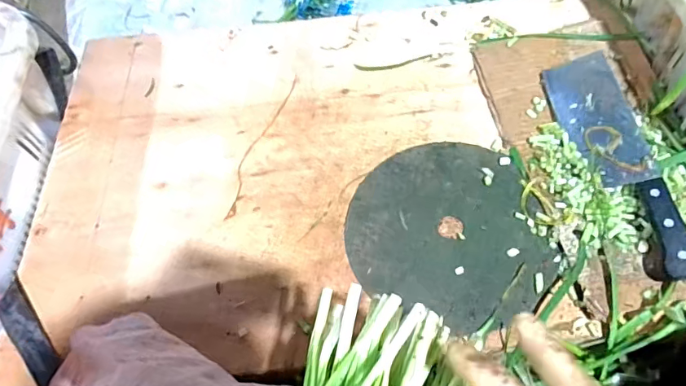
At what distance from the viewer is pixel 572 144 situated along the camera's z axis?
1.591 feet

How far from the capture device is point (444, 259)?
455 mm

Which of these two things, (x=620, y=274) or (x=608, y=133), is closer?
(x=620, y=274)

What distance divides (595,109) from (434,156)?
7.02 inches

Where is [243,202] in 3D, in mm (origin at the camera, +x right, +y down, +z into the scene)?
(-107, 10, 511)

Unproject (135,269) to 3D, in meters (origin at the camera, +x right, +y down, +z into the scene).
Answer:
(-0.210, 0.079, 0.485)

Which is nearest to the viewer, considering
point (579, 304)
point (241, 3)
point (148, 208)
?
point (579, 304)

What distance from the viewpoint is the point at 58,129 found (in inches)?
22.76

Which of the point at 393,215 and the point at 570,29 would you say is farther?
the point at 570,29

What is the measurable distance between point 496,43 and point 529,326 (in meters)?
0.442

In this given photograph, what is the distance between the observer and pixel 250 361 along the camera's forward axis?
0.427 m

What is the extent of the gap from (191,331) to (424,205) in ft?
0.850

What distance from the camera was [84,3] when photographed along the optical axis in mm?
1028

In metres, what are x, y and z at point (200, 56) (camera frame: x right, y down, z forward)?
(-0.184, -0.177, 0.621)

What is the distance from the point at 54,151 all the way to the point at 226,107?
201 millimetres

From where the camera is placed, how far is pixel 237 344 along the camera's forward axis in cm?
43.4

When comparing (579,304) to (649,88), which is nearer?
(579,304)

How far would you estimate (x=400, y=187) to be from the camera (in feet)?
1.633

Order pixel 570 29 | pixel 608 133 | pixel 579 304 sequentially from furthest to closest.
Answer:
pixel 570 29 > pixel 608 133 > pixel 579 304

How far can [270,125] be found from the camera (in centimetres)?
56.0

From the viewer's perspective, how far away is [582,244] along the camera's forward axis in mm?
438

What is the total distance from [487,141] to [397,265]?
179 millimetres

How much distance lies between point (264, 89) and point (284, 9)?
0.462m
